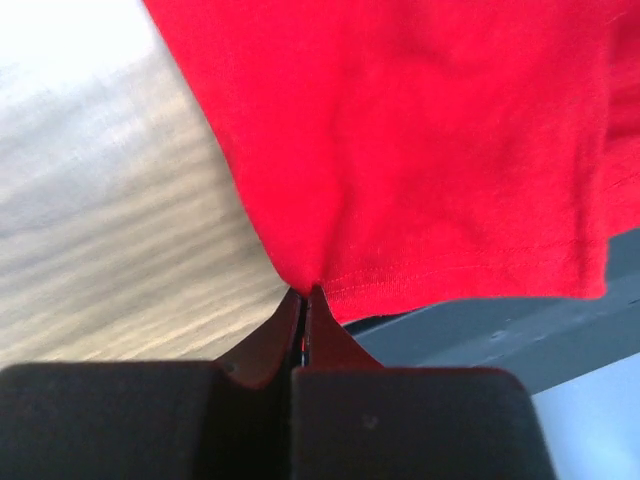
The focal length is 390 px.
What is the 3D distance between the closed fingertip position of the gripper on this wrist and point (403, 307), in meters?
0.040

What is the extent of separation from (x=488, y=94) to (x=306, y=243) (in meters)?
0.078

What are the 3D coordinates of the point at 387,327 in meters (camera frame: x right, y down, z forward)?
(0.033, 0.042, 0.198)

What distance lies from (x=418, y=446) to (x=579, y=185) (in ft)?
0.482

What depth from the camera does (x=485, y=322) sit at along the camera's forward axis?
211mm

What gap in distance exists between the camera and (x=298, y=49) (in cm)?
11.1

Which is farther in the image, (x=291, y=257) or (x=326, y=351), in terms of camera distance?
(x=291, y=257)

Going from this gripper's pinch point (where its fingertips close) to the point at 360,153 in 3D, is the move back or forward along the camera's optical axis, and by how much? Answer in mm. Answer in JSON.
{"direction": "back", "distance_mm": 19}

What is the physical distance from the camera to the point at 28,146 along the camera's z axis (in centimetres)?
11.8

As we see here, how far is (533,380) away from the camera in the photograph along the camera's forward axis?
0.833 feet

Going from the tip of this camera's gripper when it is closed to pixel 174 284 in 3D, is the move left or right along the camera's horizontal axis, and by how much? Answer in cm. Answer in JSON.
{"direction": "left", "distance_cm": 5.3}

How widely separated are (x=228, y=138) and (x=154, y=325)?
0.303ft

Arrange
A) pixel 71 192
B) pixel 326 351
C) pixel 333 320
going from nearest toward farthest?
pixel 326 351 → pixel 333 320 → pixel 71 192

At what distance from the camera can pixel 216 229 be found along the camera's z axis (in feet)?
0.483

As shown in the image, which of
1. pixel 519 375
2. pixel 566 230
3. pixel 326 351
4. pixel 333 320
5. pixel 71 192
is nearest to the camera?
pixel 326 351

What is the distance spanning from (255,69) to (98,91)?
4.7 cm

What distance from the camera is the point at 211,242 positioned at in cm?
15.0

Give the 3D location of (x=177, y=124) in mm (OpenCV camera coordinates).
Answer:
(-46, -38, 123)

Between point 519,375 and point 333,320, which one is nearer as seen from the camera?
point 333,320

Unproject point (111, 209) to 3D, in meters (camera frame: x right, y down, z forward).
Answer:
(-0.073, -0.012, 0.134)

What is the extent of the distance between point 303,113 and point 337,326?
0.216 ft

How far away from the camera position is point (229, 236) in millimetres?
150

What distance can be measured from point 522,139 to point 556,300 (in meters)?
0.120

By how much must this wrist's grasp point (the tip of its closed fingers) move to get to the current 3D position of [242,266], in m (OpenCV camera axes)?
(-0.026, -0.010, 0.010)

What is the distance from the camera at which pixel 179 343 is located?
0.176m

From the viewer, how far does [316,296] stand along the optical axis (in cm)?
13.0

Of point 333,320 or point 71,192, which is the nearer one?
point 333,320
